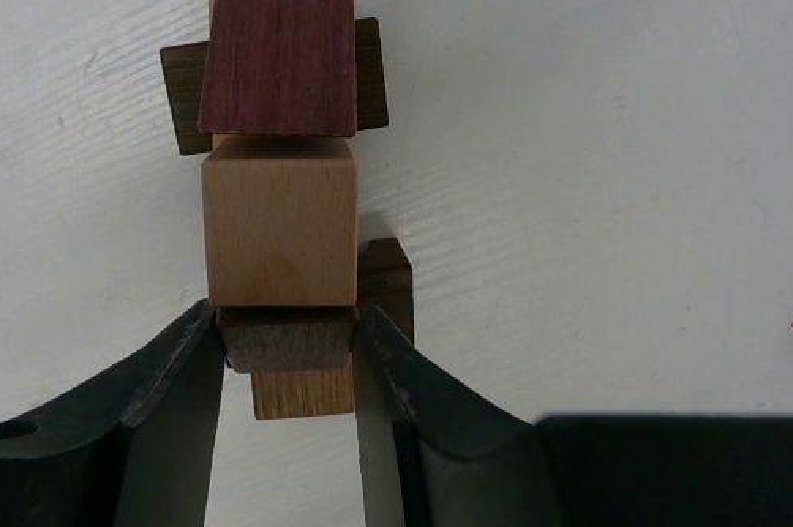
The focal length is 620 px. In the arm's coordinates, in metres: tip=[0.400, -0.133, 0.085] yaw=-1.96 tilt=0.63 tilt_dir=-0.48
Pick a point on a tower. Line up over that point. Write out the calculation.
Tower: pixel (281, 218)
Spot straight below the gripper: (290, 316)
Error right in the picture ≈ -0.002 m
Error up in the picture ≈ 0.029 m
Picture right, in the arm's axes = (cos(yaw), sin(yaw)) = (cos(-1.96), sin(-1.96)) = (-0.379, -0.925)
Picture up, in the arm's axes = (-sin(yaw), cos(yaw)) = (0.925, -0.379)
Move = error right · picture right + error up · picture up = -0.002 · (-0.379, -0.925) + 0.029 · (0.925, -0.379) = (0.028, -0.009) m
New position = tip + move = (0.400, -0.133) + (0.028, -0.009) = (0.428, -0.142) m
Distance to move = √(0.028² + (-0.009)²) = 0.029 m
Already lined up (within 0.02 m)? 0.029 ≥ 0.02, so no
